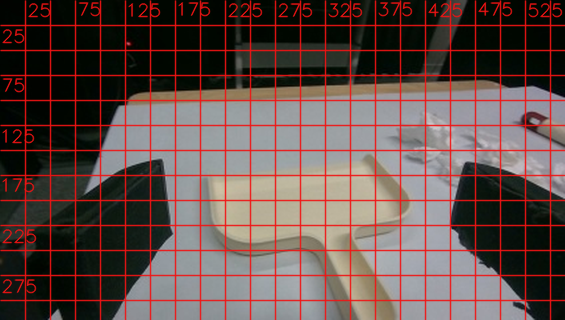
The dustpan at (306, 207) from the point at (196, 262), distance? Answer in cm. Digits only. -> 10.4
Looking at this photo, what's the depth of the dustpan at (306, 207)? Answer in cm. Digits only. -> 26.1
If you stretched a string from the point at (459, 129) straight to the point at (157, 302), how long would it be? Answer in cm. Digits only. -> 43.1
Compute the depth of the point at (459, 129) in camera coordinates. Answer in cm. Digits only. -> 41.8
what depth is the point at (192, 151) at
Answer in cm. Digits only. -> 32.5
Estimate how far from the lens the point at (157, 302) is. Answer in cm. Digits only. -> 18.4
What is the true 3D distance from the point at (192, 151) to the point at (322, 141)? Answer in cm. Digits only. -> 15.5
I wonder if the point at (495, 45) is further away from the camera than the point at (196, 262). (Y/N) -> Y.
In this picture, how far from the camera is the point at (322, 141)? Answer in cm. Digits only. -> 36.2
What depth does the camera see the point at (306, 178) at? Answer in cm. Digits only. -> 29.7
